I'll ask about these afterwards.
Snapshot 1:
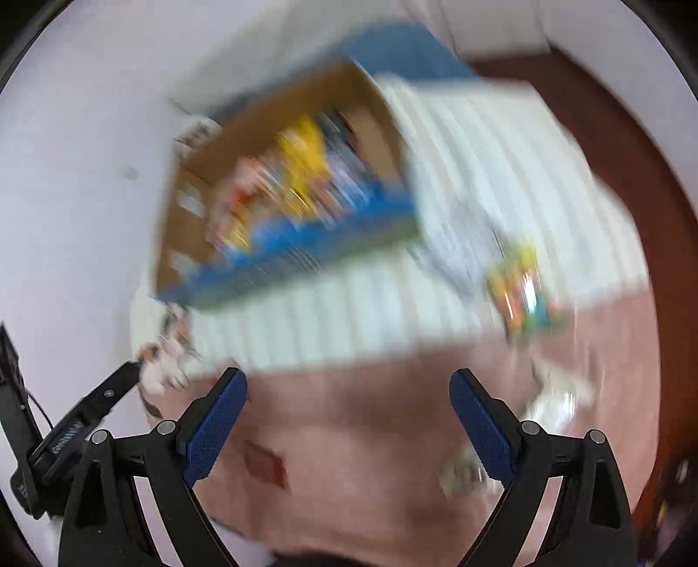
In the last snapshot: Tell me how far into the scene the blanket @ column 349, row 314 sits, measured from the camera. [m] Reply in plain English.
The blanket @ column 349, row 314 appears at a camera distance of 0.30 m.
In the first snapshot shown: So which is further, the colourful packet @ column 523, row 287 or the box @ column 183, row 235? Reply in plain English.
Of the colourful packet @ column 523, row 287 and the box @ column 183, row 235, the more distant from the viewpoint is the box.
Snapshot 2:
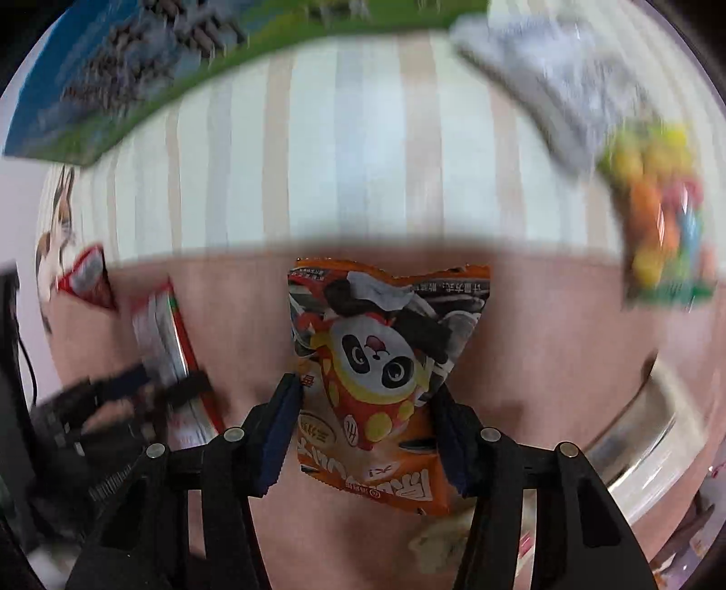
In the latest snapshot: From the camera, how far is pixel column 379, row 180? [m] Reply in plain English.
Looking through the camera, pixel column 379, row 180 is about 0.10 m away.
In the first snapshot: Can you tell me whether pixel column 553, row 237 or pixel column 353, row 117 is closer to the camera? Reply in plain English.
Between pixel column 553, row 237 and pixel column 353, row 117, the one closer to the camera is pixel column 553, row 237.
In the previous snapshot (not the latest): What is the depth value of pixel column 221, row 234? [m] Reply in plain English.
Seen from the camera, pixel column 221, row 234 lies at a depth of 0.37 m.
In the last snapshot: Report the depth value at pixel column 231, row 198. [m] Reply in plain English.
Along the camera's viewing axis, pixel column 231, row 198 is 0.11 m out.
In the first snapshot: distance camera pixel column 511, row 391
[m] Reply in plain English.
The photo places pixel column 511, row 391 at a depth of 0.22 m.
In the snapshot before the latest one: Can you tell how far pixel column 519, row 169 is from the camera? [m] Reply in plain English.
The distance from the camera to pixel column 519, row 169 is 0.24 m.
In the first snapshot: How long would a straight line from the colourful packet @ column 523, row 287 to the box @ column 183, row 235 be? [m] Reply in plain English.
The estimated distance from the box @ column 183, row 235 to the colourful packet @ column 523, row 287 is 0.46 m.
